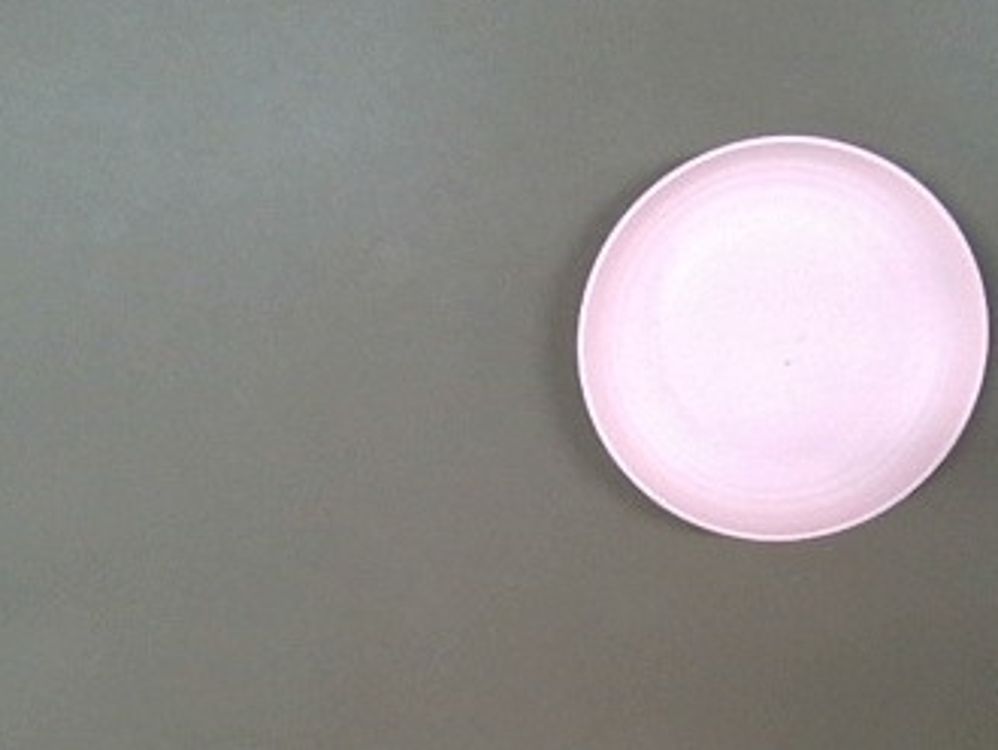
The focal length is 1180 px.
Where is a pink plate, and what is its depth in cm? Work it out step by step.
Position in the image: (784, 331)
Edges: (638, 483), (926, 195)
Size in the image = √((926 - 638)² + (483 - 195)²) = 407 px
Physical size ≈ 19.7 cm
Depth = focal length · physical size / size in the image = 1180 · 19.7 / 407 = 57.1 cm
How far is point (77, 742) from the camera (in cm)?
67.2
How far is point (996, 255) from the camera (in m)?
0.58
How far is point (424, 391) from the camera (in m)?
0.61
